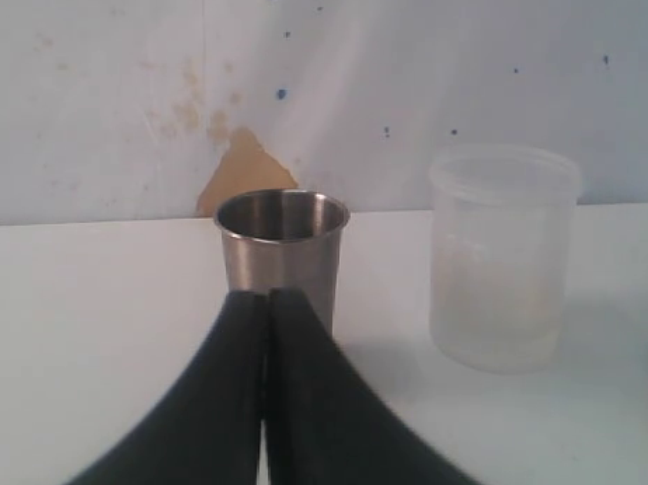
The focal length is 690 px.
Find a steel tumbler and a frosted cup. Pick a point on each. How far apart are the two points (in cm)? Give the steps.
Steel tumbler: pixel (284, 258), depth ≈ 40.4 cm
Frosted cup: pixel (502, 258), depth ≈ 44.4 cm
Difference across the image ≈ 14.2 cm
Depth difference = 44.4 - 40.4 = 4.0 cm
Distance = sqrt(difference across the image^2 + depth difference^2) = sqrt(14.2^2 + 4.0^2) = 14.8 cm
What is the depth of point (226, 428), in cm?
7.5
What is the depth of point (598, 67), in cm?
71.2
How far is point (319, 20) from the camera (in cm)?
68.8
